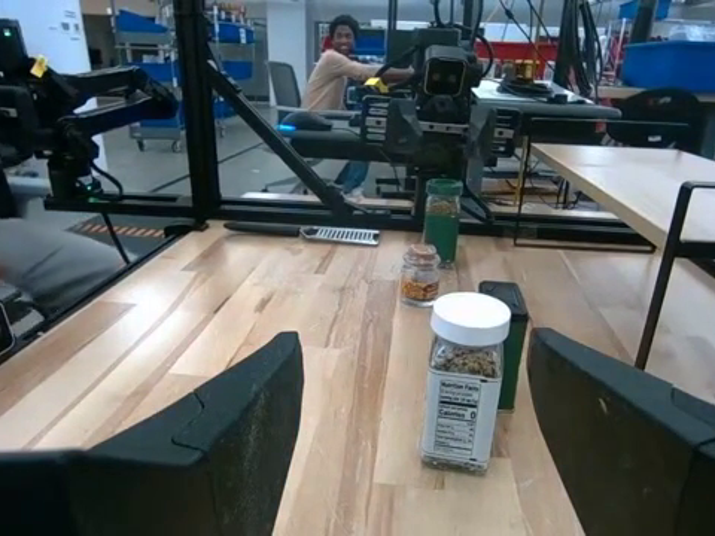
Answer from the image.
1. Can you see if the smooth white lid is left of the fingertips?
no
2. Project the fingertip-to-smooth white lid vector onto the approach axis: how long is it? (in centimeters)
15.1 cm
